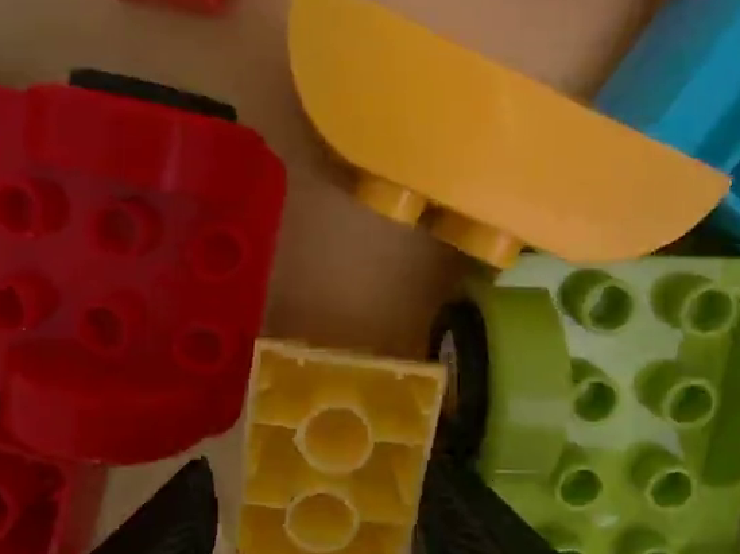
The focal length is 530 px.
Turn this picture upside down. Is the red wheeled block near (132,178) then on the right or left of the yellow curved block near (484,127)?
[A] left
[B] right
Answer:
[B]
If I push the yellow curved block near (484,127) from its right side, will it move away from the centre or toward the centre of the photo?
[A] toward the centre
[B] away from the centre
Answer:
[A]
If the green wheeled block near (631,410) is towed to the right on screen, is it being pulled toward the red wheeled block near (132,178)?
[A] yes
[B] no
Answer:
[B]
